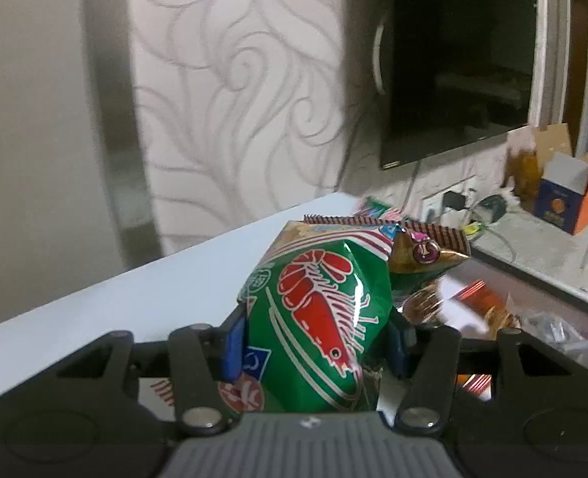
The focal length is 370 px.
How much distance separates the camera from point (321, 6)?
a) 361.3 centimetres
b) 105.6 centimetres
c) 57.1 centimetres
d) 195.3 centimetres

c)

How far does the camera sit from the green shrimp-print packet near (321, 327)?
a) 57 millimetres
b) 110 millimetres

b)

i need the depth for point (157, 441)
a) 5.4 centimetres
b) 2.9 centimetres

a)

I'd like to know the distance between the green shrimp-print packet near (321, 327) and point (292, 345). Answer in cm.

1.1 centimetres

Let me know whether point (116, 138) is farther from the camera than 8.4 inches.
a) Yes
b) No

a)

